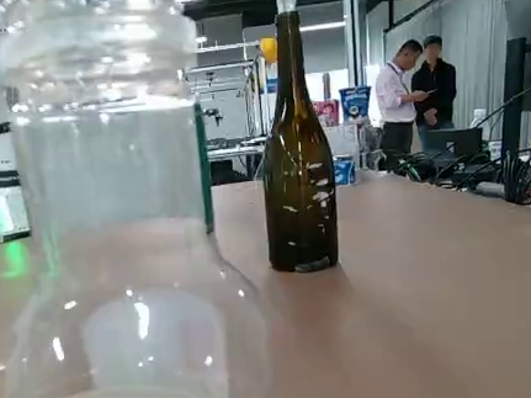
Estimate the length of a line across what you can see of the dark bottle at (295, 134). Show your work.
True size ≈ 29.0 cm
Endpoints: (287, 13), (305, 271)
Apparent size = sqrt((305 - 287)^2 + (271 - 13)^2) = 259 px
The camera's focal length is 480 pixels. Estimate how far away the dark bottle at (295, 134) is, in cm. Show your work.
Depth = focal length * true size / apparent size = 480 * 29.0 / 259 = 53.7 cm
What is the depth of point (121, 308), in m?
0.094
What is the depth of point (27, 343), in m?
0.096
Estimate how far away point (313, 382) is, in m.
0.325
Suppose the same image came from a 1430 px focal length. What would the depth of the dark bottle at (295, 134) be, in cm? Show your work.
Depth = focal length * true size / apparent size = 1430 * 29.0 / 259 = 160.1 cm
